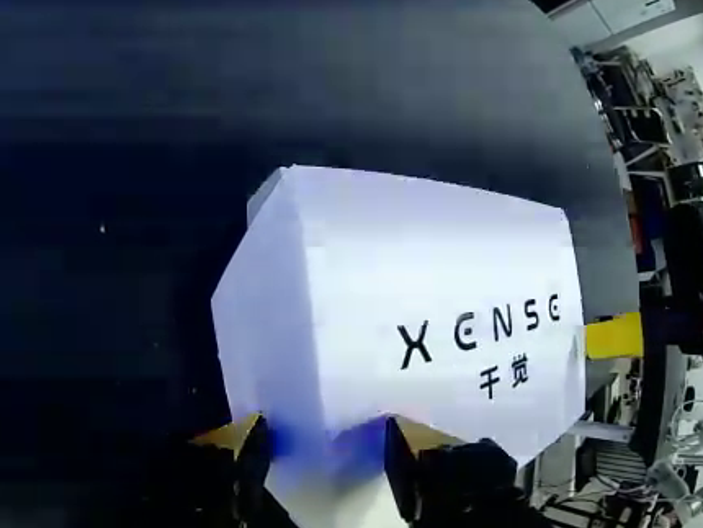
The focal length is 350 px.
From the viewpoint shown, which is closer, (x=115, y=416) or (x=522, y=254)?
(x=115, y=416)

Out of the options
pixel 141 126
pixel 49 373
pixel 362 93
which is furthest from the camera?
pixel 362 93

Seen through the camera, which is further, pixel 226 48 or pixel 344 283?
pixel 226 48

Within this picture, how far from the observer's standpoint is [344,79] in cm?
17.4

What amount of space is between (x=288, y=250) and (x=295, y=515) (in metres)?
0.10

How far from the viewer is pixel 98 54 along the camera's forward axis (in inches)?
4.17

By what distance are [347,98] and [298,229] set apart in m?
0.11

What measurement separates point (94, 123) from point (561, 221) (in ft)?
0.85

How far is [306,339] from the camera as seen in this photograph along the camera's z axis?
9.8 cm

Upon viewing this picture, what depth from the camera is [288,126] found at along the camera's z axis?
0.495 ft

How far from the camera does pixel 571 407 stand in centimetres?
17.4

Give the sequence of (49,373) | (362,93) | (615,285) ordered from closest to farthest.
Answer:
(49,373) → (362,93) → (615,285)

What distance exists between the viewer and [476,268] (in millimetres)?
135

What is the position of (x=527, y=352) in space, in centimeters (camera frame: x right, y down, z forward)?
(8.7, 4.2, 15.1)

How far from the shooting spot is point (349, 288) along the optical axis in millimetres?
105

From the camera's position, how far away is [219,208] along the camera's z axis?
0.424 feet

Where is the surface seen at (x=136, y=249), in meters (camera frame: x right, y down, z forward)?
(-0.079, -0.007, 0.110)

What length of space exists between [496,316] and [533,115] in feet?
0.90

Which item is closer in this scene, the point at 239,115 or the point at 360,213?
the point at 360,213

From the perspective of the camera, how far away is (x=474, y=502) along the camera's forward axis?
5.8 cm

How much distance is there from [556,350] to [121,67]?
10.43 inches

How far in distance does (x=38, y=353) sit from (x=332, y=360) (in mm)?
108

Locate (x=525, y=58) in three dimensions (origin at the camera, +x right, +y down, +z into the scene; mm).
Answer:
(223, -264, 341)
